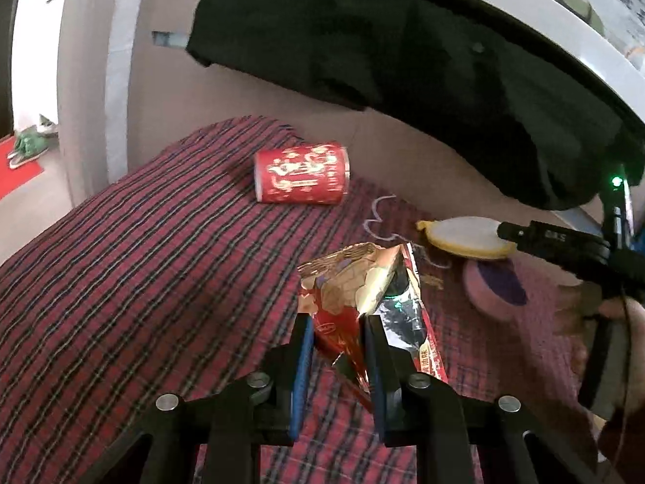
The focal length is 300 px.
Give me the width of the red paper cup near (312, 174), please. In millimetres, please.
Roughly 56 mm
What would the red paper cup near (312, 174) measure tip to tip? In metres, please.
Roughly 0.088 m
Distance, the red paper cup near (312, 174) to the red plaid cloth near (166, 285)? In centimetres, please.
Roughly 16.0 cm
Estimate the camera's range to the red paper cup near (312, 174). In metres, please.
Roughly 0.272 m
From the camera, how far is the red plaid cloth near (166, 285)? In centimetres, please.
Roughly 18.7 cm
